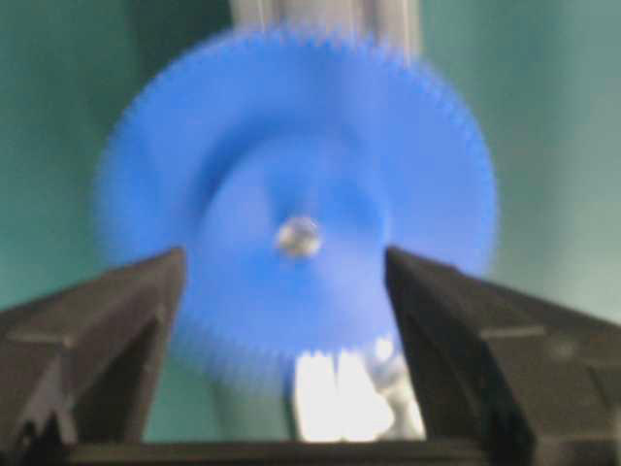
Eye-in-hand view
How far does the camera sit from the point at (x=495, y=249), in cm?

About 26.8 centimeters from the camera.

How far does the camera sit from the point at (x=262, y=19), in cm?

About 21.3 centimeters from the camera.

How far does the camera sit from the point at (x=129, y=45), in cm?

About 24.3 centimeters from the camera.

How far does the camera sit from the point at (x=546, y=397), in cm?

About 8.2 centimeters from the camera.

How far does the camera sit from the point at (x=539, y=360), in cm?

About 8.9 centimeters from the camera.

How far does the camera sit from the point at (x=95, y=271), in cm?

About 28.2 centimeters from the camera.

